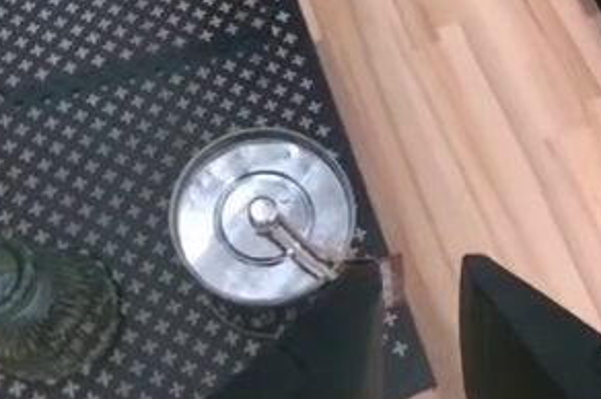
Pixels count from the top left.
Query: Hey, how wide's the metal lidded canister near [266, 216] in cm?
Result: 7.4 centimetres
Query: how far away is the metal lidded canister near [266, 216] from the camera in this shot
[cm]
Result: 27.0 centimetres
